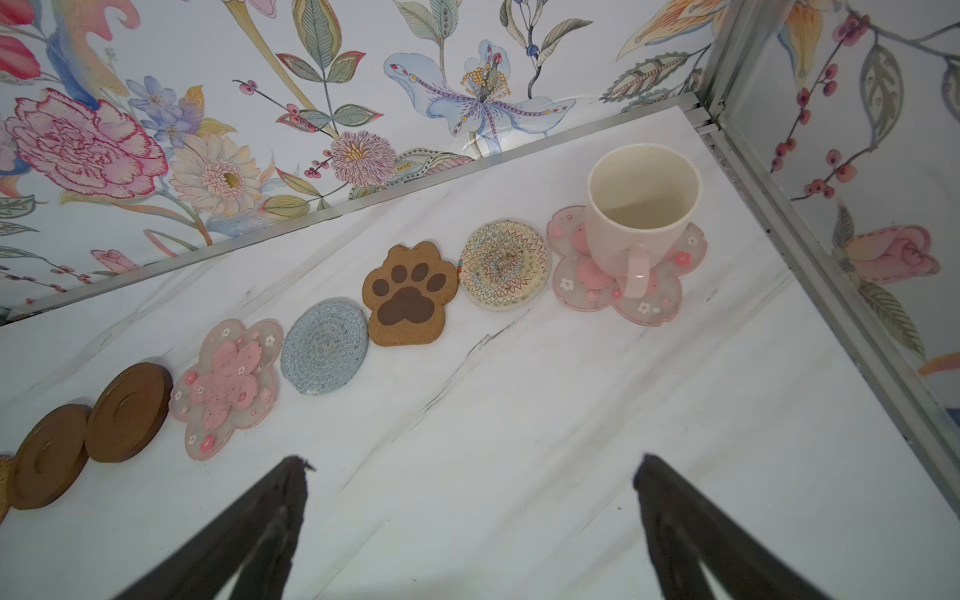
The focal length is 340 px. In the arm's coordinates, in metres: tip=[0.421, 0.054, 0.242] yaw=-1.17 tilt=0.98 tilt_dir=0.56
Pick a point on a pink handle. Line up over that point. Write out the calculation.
Pink handle: pixel (637, 274)
Going straight down, the gripper lands at: (527, 474)
Offset right in the picture: about 0.099 m
Offset up in the picture: about 0.120 m
Picture right, in the arm's axes = (cos(yaw), sin(yaw)) = (cos(-1.17), sin(-1.17)) = (0.390, -0.921)
Picture up, in the arm's axes = (-sin(yaw), cos(yaw)) = (0.921, 0.390)
Move = offset right * picture right + offset up * picture up = 0.099 * (0.390, -0.921) + 0.120 * (0.921, 0.390) = (0.149, -0.044) m
Target = tip + move = (0.421, 0.054) + (0.149, -0.044) = (0.570, 0.010) m
Distance to move = sqrt(0.149^2 + (-0.044)^2) = 0.155 m
Lined up before the move (within 0.02 m)? 0.155 >= 0.02, so no
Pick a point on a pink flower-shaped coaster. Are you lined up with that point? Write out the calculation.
Pink flower-shaped coaster: pixel (670, 299)
Going straight down, the gripper lands at: (527, 474)
Offset right in the picture: about 0.148 m
Offset up in the picture: about 0.136 m
Picture right, in the arm's axes = (cos(yaw), sin(yaw)) = (cos(-1.17), sin(-1.17)) = (0.390, -0.921)
Picture up, in the arm's axes = (-sin(yaw), cos(yaw)) = (0.921, 0.390)
Move = offset right * picture right + offset up * picture up = 0.148 * (0.390, -0.921) + 0.136 * (0.921, 0.390) = (0.183, -0.083) m
Target = tip + move = (0.421, 0.054) + (0.183, -0.083) = (0.604, -0.029) m
Distance to move = sqrt(0.183^2 + (-0.083)^2) = 0.201 m
Lined up (within 0.02 m)? 0.201 >= 0.02, so no
